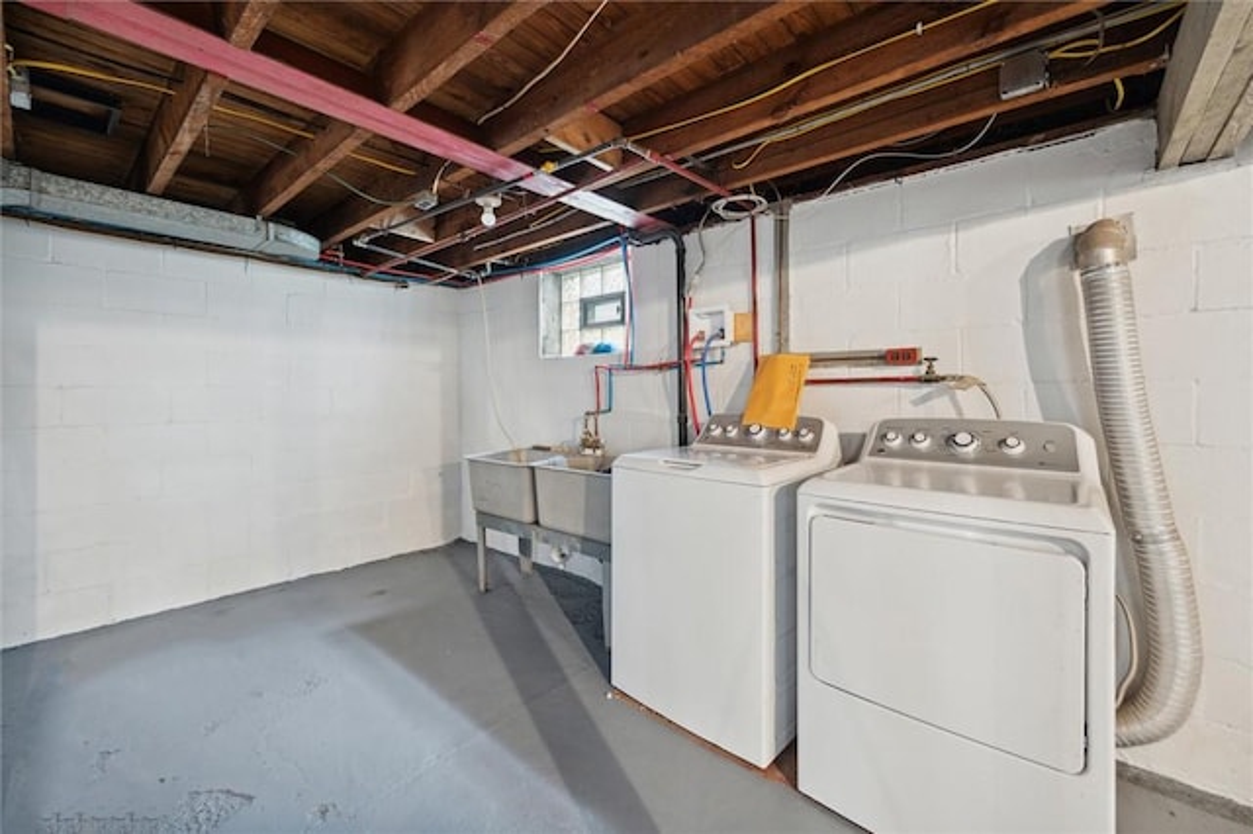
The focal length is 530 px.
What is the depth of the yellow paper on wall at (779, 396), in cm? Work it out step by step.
Edge pixels: (784, 352), (768, 429)
Actual size: about 32.3 cm
Size in the image = sqrt((784 - 768)^2 + (429 - 352)^2) = 79 px
Distance = focal length * actual size / size in the image = 530 * 32.3 / 79 = 216.7 cm
